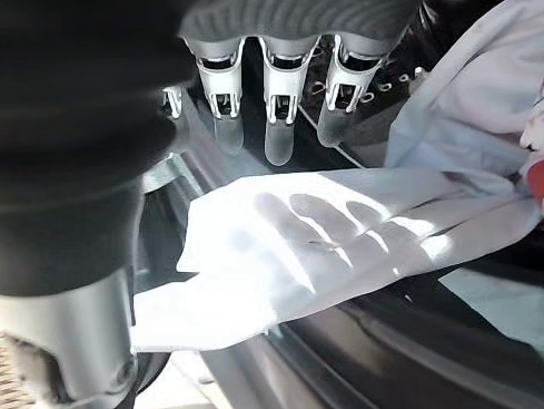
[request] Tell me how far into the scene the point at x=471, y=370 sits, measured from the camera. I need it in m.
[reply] 0.146 metres
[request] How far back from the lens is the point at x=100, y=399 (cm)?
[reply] 7.2 centimetres
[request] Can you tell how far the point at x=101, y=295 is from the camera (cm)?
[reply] 6.3 centimetres
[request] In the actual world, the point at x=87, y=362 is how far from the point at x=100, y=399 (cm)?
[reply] 1.3 centimetres
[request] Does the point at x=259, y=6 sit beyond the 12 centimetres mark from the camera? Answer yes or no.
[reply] no
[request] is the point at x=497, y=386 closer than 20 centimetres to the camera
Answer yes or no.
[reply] yes
